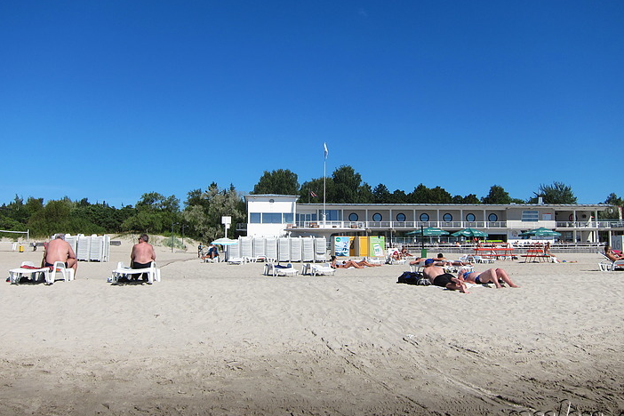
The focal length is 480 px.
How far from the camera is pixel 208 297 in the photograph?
949 cm

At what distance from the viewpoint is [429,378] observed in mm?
4890

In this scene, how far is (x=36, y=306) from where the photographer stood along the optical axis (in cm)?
825

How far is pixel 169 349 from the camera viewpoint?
19.1ft

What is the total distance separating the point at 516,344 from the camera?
6.12 meters

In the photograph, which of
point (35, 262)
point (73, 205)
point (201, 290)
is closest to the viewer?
point (201, 290)

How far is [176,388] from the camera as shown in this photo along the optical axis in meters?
4.52

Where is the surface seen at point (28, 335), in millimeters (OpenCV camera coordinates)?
(-3741, 1686, 6382)

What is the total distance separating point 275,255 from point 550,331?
64.9ft

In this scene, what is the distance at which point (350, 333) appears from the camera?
21.9 ft

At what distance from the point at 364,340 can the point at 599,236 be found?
187 ft

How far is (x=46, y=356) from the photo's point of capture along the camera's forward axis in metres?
5.50

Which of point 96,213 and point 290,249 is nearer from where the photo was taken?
point 290,249

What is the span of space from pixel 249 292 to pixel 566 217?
50952 mm

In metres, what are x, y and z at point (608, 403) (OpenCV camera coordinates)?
(2.62, 1.72, 4.27)

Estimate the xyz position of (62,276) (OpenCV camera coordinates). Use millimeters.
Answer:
(-6614, 1828, 12784)

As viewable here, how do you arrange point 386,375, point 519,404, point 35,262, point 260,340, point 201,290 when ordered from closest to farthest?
point 519,404
point 386,375
point 260,340
point 201,290
point 35,262

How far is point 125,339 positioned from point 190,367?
157 centimetres

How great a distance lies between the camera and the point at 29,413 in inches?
154

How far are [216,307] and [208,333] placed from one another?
6.18 ft

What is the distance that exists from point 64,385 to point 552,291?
393 inches

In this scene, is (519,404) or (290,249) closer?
(519,404)

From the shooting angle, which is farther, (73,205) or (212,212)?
(73,205)
